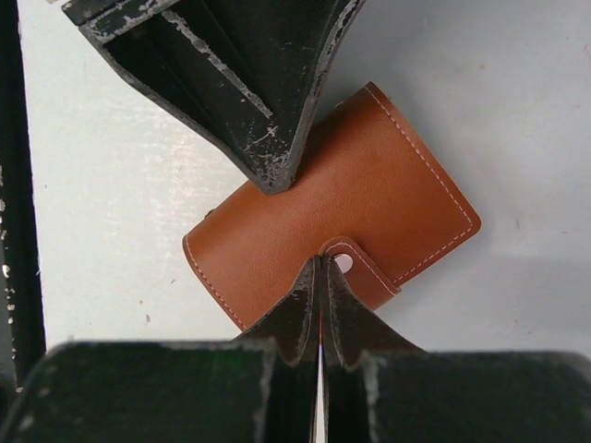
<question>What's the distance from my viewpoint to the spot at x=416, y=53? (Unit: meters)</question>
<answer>About 0.163 m.</answer>
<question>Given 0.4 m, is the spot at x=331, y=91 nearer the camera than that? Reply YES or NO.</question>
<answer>YES.</answer>
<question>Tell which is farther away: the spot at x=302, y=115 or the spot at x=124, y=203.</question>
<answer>The spot at x=124, y=203.</answer>
